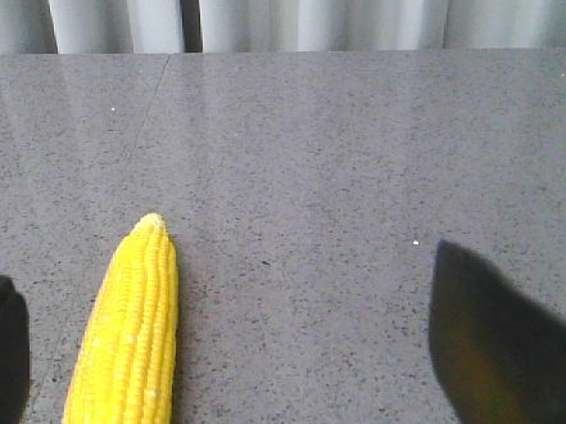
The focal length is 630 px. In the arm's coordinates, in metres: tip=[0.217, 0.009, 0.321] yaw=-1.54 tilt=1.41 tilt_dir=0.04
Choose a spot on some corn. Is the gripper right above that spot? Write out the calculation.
Corn: pixel (117, 405)
Spot straight below the gripper: below the picture
Gap right in the picture ≈ -0.065 m
Gap up in the picture ≈ 0.108 m
Picture right, in the arm's axes = (cos(yaw), sin(yaw)) = (cos(-1.54), sin(-1.54)) = (0.031, -1.000)
Picture up, in the arm's axes = (-sin(yaw), cos(yaw)) = (1.000, 0.031)
Move = gap right · picture right + gap up · picture up = -0.065 · (0.031, -1.000) + 0.108 · (1.000, 0.031) = (0.106, 0.068) m
New position = tip + move = (0.217, 0.009) + (0.106, 0.068) = (0.323, 0.077) m
Length of the move = √(0.106² + 0.068²) = 0.126 m
Lined up (within 0.02 m)? 0.126 ≥ 0.02, so no
